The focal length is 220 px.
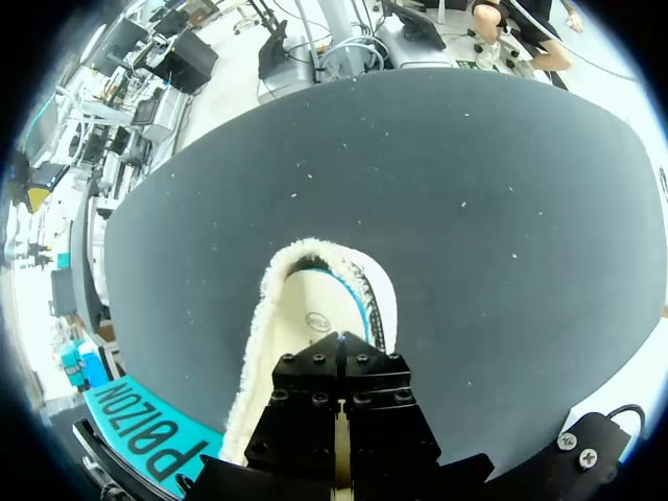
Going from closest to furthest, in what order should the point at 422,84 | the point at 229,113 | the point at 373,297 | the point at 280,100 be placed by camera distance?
the point at 373,297 → the point at 422,84 → the point at 280,100 → the point at 229,113

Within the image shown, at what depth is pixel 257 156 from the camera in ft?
0.545

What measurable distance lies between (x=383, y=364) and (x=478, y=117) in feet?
0.609

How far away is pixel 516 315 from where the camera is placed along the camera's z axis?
4.82 inches

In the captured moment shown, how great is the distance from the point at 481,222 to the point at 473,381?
120mm

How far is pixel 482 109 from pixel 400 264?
5.90 inches

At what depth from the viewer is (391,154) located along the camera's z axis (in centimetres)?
14.1

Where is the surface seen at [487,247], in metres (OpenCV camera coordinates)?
(0.099, -0.008, 0.128)

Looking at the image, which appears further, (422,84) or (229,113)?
(229,113)

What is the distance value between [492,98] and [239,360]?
1.080 feet

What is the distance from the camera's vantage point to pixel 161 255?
0.657ft

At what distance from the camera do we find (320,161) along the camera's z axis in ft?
0.502

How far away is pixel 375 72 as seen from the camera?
14.2cm

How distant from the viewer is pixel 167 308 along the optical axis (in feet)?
0.653

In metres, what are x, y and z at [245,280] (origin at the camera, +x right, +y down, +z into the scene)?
(-0.081, 0.018, 0.169)

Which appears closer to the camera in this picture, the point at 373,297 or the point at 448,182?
the point at 373,297

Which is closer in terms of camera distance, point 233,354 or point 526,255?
point 526,255

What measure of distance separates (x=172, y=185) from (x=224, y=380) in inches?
9.11

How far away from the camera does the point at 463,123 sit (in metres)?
0.128

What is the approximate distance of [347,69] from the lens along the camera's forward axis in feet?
2.320

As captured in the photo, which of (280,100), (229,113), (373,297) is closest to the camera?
(373,297)

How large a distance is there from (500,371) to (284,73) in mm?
1036

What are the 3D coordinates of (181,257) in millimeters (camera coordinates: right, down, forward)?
(-174, -2, 189)
